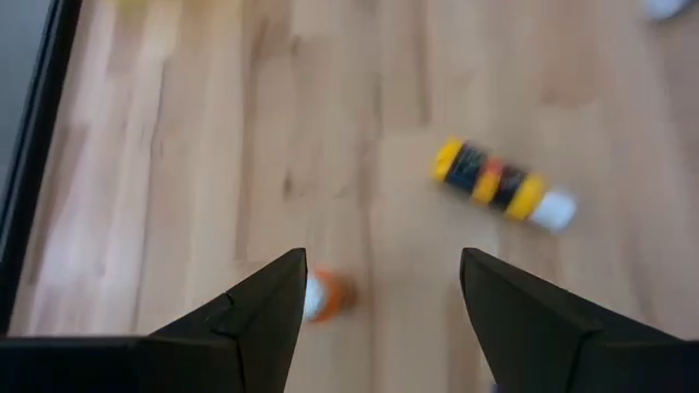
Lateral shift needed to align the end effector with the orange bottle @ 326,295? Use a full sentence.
Lining my fingers up with the orange bottle @ 326,295 takes a sideways move of 26 mm left.
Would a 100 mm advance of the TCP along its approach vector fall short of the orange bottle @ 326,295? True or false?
false
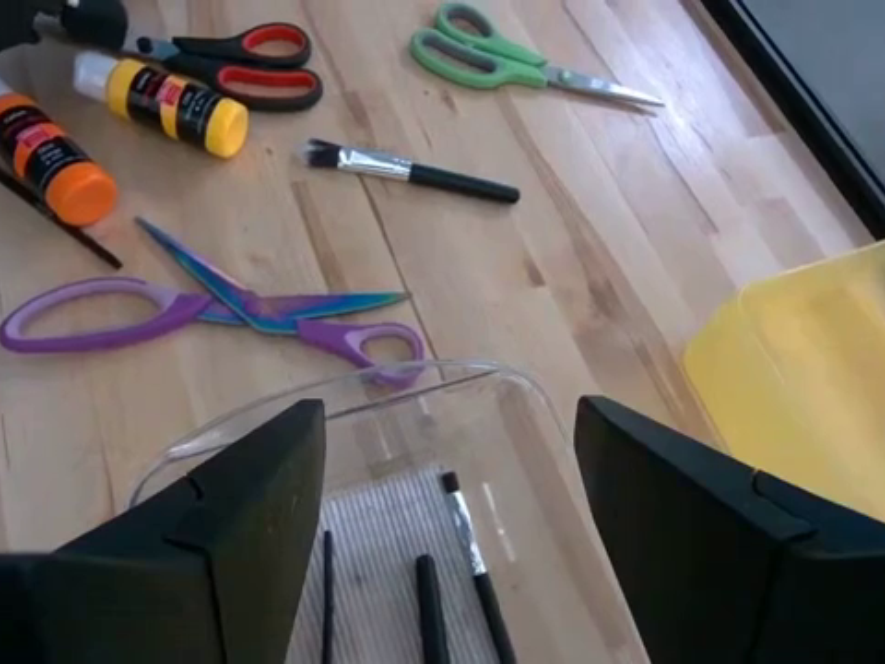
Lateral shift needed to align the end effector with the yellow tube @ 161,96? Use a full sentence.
Lining my fingers up with the yellow tube @ 161,96 takes a sideways move of 154 mm left.
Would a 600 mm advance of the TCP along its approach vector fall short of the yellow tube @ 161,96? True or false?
false
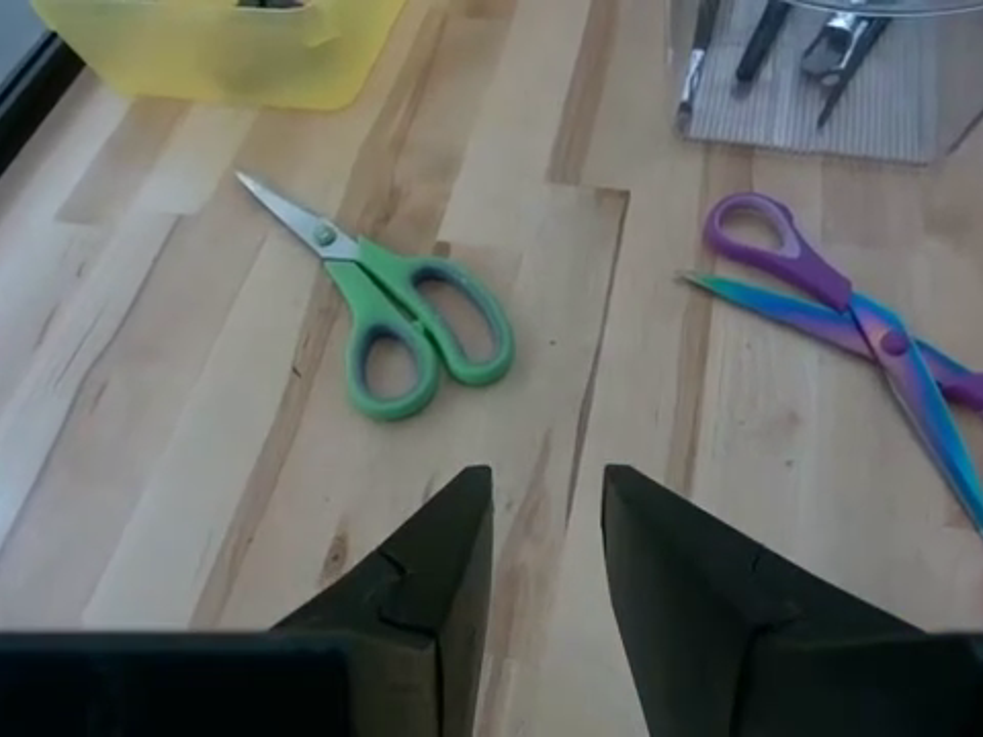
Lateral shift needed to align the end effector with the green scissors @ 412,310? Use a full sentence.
Lining my fingers up with the green scissors @ 412,310 takes a sideways move of 44 mm left.
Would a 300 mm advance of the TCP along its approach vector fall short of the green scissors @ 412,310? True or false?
false
